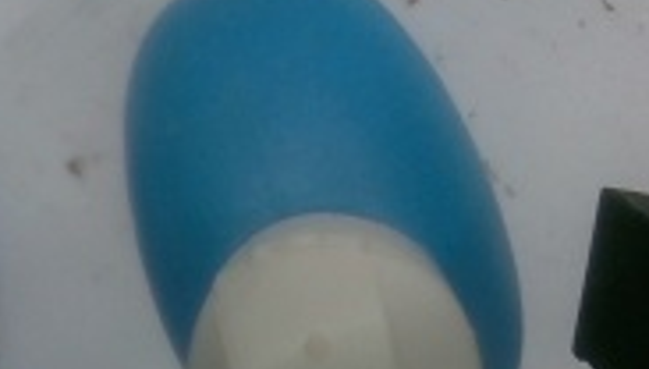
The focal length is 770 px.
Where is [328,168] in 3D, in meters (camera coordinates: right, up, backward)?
(0.000, 0.002, -0.100)

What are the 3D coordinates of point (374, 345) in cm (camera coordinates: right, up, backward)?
(0.5, -1.7, -8.1)

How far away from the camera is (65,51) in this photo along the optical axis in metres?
0.26

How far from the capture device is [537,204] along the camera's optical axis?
10.84 inches

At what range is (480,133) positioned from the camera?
27.0cm

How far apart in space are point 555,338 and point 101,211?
0.555 feet

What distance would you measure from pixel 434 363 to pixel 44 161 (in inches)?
8.60

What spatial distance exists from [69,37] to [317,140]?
0.610 feet

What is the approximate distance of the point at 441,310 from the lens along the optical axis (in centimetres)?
8.9

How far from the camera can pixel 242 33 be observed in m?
0.12

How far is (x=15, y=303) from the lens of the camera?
28.2 cm

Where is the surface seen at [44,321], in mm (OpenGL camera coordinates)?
(-108, -53, -283)

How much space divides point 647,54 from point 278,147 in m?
0.20

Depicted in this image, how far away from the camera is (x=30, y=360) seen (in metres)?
0.29

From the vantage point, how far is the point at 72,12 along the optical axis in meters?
0.26

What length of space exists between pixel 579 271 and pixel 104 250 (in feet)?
0.55

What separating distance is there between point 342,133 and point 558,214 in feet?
0.62

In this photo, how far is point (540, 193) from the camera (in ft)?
0.90
